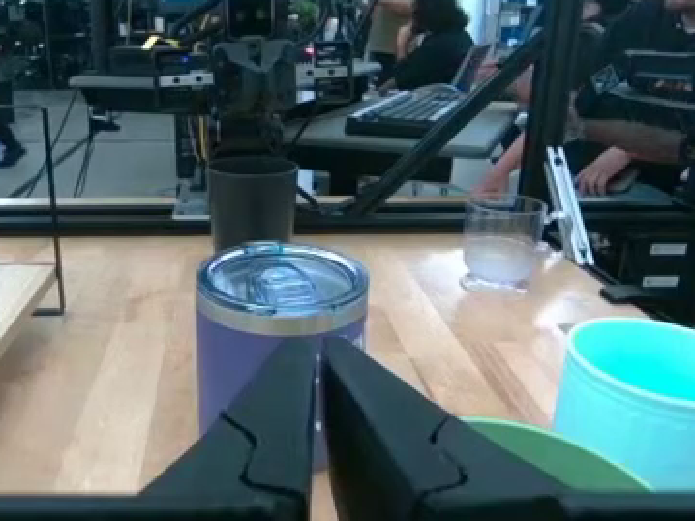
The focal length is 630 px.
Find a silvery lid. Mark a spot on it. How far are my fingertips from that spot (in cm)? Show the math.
Where the fingertips would meet: at (316, 370), depth ≈ 11.0 cm
Silvery lid: at (268, 279), depth ≈ 36.3 cm
Ahead = object depth - fingertip depth = 36.3 - 11.0 = 25.3 cm
Right of the fingertips ≈ -0.4 cm
Down from the fingertips ≈ -0.8 cm
Total distance = sqrt(ahead^2 + right^2 + down^2) = sqrt(25.3^2 + (-0.4)^2 + (-0.8)^2) = 25.3 cm
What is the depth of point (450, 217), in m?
0.770
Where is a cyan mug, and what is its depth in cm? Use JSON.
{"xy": [661, 398], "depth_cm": 26.6}
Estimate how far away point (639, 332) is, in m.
0.333
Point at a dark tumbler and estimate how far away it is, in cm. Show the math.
Location: (250, 179)
Opposite edges: (209, 204), (294, 200)
Apparent size = sqrt((294 - 209)^2 + (204 - 200)^2) = 85 px
True size ≈ 6.9 cm
Depth = focal length * true size / apparent size = 630 * 6.9 / 85 = 51.1 cm
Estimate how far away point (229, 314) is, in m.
0.327
